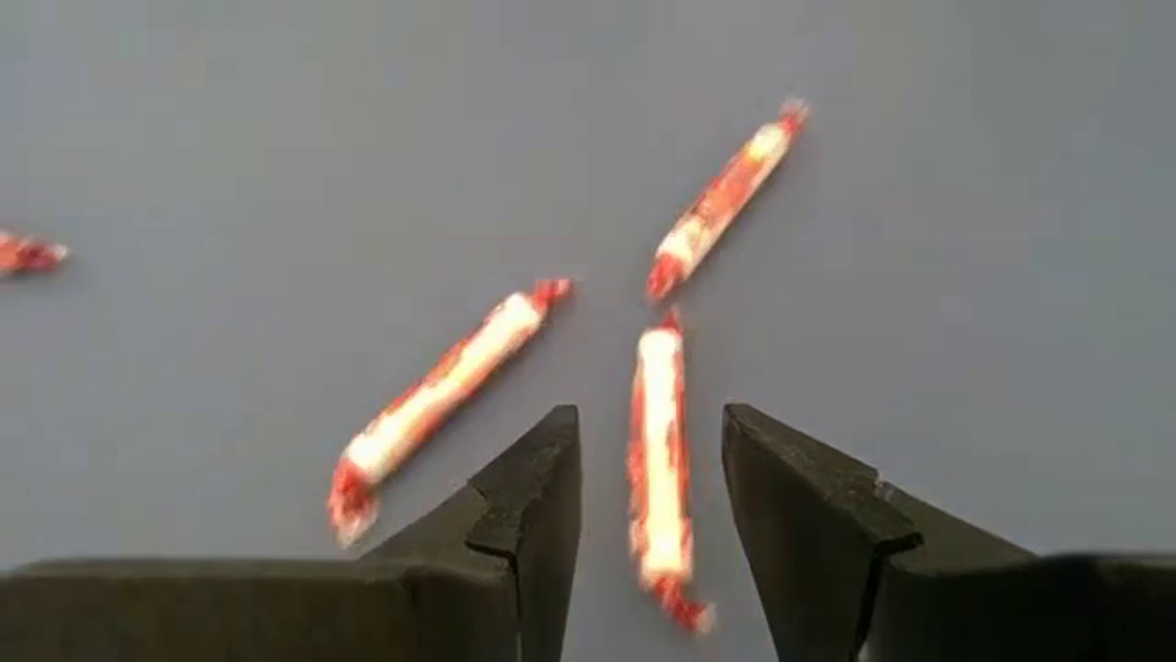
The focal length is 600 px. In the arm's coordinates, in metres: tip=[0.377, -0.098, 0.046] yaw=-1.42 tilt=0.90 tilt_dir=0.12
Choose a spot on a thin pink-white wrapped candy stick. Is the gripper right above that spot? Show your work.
Thin pink-white wrapped candy stick: pixel (655, 460)
Going straight down, the gripper lands at: (629, 504)
Error right in the image ~ 0.007 m
Error up in the image ~ 0.010 m
Image right, in the arm's axes = (cos(yaw), sin(yaw)) = (cos(-1.42), sin(-1.42)) = (0.150, -0.989)
Image up, in the arm's axes = (-sin(yaw), cos(yaw)) = (0.989, 0.150)
Move = error right * image right + error up * image up = 0.007 * (0.150, -0.989) + 0.010 * (0.989, 0.150) = (0.011, -0.005) m
Target = tip + move = (0.377, -0.098) + (0.011, -0.005) = (0.388, -0.103) m
Distance to move = sqrt(0.011**2 + (-0.005)**2) = 0.012 m
Lined up (within 0.02 m)? 0.012 < 0.02, so yes
